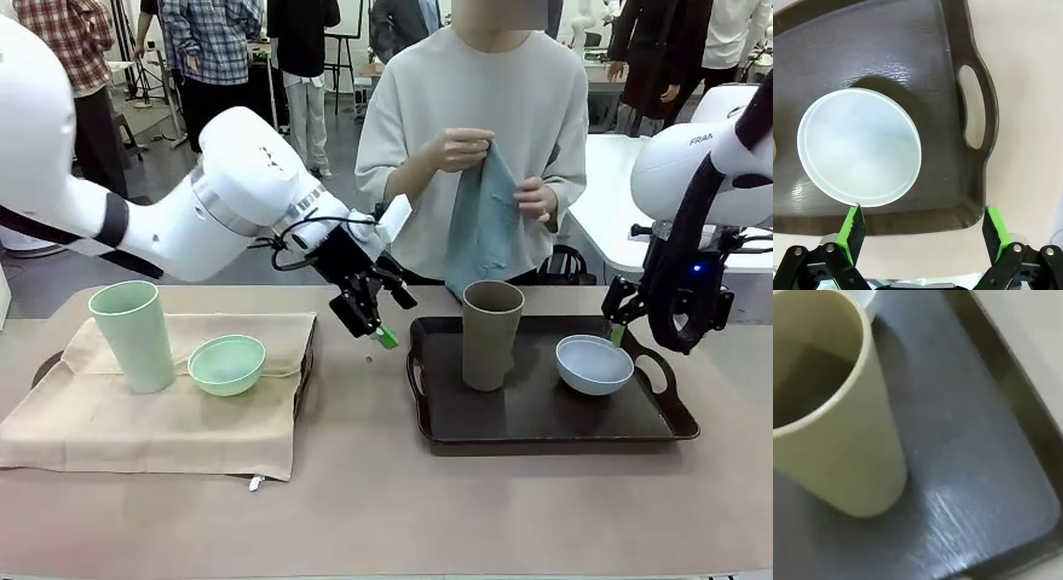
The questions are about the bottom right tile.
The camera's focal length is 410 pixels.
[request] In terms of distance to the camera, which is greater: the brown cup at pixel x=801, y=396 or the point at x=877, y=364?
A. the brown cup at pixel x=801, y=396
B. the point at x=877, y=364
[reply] A.
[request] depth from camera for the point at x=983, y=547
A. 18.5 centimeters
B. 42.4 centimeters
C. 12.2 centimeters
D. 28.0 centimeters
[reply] D.
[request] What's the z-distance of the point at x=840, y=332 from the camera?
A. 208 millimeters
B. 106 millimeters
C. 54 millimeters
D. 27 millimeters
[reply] A.
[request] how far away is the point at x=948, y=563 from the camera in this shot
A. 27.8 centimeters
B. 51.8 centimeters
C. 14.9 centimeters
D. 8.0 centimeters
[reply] A.
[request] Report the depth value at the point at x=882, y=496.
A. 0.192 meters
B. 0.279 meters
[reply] B.
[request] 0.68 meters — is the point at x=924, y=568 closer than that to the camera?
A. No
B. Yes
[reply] B.
